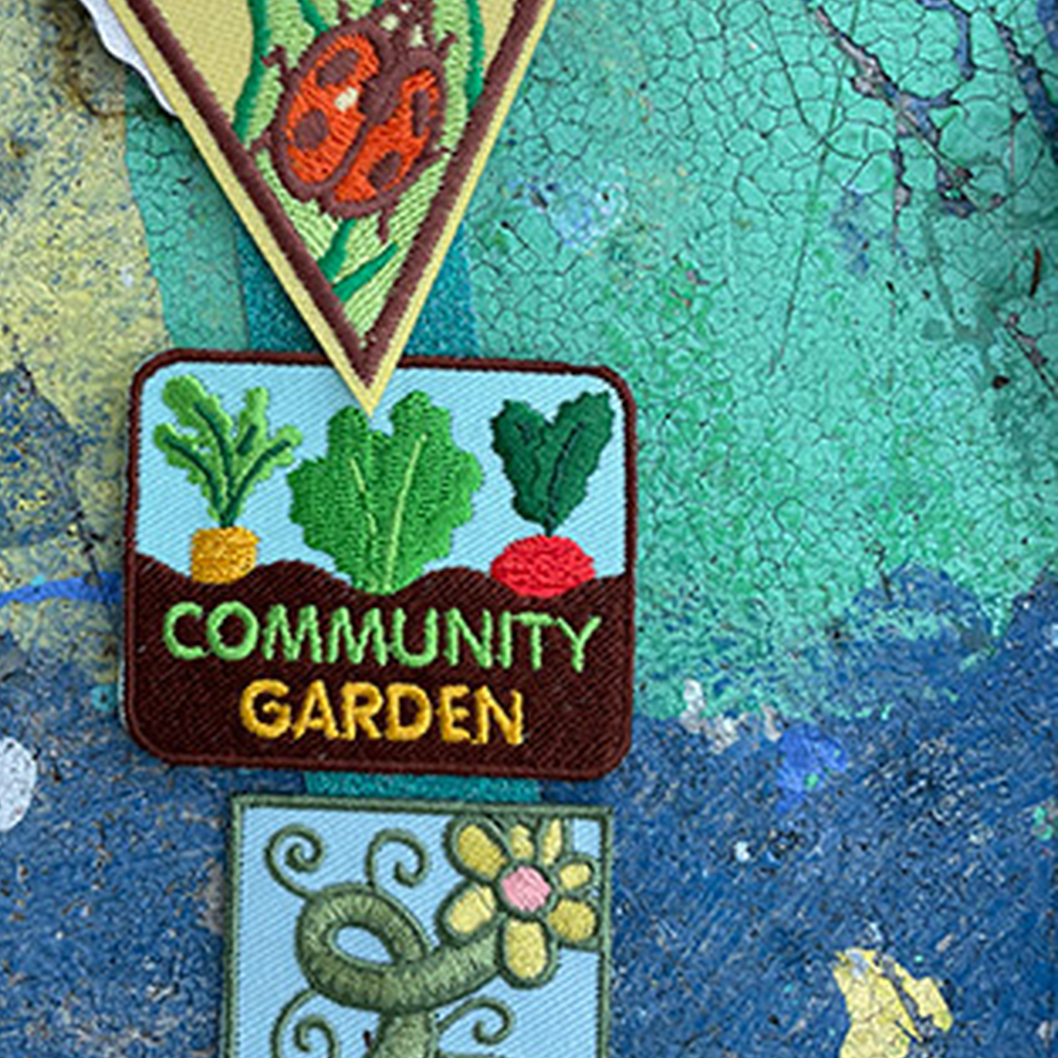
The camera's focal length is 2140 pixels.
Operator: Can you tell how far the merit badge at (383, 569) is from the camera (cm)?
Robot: 23.5 cm.
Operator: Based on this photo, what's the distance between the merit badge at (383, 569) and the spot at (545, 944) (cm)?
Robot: Just about 4.4 cm.
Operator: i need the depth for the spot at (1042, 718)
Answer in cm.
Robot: Around 23.9 cm.
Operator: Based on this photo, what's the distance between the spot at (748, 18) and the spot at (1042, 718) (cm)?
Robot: Approximately 8.5 cm.
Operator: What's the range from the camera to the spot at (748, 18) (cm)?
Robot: About 24.3 cm.
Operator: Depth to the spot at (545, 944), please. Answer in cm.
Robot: Somewhere near 23.3 cm.
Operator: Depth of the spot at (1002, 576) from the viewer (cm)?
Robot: Its depth is about 23.9 cm.
